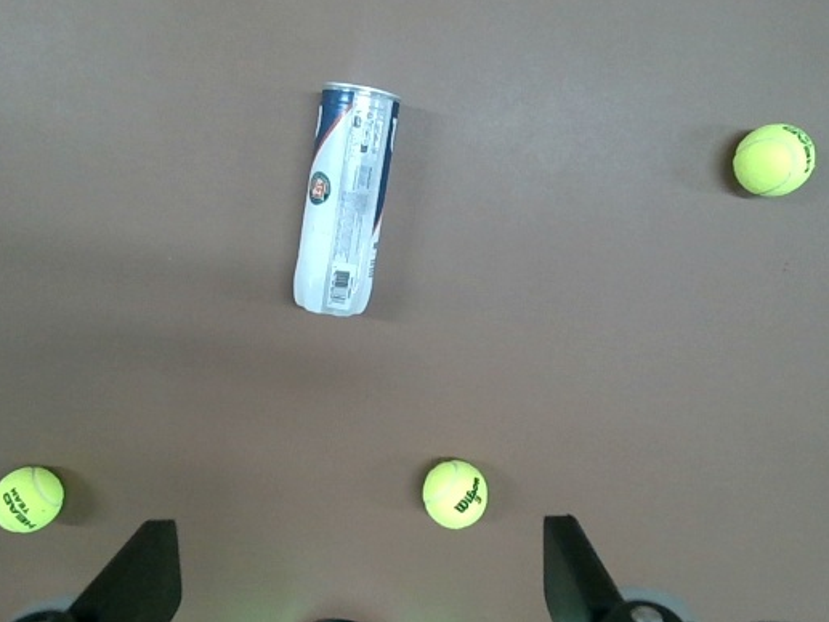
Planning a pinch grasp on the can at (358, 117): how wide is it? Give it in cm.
6.9 centimetres.

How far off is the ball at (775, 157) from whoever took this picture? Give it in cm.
56.4 centimetres.

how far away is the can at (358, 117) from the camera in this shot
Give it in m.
0.548 metres.

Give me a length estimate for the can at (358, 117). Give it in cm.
20.7 centimetres.

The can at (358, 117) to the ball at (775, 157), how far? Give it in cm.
38.2 centimetres.

